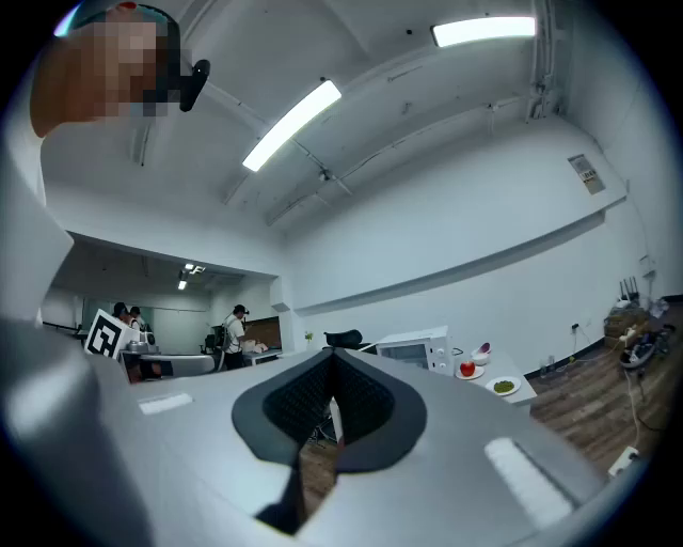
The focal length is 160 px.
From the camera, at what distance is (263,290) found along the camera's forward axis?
362.1cm

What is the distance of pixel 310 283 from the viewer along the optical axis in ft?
8.906

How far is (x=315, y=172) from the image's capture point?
2.253 metres

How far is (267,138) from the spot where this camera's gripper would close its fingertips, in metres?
1.884

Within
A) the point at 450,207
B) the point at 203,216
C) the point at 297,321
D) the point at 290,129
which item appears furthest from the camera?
the point at 297,321

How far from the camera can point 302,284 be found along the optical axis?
281.3cm

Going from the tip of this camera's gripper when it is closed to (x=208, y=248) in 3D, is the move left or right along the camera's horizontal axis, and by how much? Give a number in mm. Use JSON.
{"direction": "left", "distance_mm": 1933}

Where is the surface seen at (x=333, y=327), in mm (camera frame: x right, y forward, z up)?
(-107, 2488, -909)

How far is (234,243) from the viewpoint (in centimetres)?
235.1

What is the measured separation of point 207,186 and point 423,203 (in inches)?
130.67

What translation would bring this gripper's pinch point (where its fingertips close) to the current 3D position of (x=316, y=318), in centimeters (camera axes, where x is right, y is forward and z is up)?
(-40.4, 259.5, -78.3)

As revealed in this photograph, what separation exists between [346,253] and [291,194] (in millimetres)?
1423

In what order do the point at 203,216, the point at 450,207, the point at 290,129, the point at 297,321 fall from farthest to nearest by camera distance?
the point at 297,321
the point at 203,216
the point at 450,207
the point at 290,129

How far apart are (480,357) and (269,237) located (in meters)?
3.368

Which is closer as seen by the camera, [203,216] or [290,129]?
[290,129]

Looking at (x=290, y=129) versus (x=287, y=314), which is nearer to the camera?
(x=290, y=129)

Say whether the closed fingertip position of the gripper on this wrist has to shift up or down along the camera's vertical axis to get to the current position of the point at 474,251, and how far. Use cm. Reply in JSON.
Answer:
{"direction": "up", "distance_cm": 25.4}

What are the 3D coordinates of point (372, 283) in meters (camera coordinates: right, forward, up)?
(0.426, 2.065, -0.171)

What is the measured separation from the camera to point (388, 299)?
2058 millimetres

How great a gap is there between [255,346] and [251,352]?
0.431 ft

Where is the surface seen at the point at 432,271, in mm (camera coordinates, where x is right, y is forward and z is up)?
(1037, 1662, -16)

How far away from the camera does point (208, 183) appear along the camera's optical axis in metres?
2.010

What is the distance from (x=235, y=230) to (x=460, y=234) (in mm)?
3241

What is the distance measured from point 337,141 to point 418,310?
2418mm

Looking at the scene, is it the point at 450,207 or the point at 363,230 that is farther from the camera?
the point at 363,230

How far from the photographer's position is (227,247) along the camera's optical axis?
2241 millimetres

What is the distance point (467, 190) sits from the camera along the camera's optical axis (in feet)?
4.905
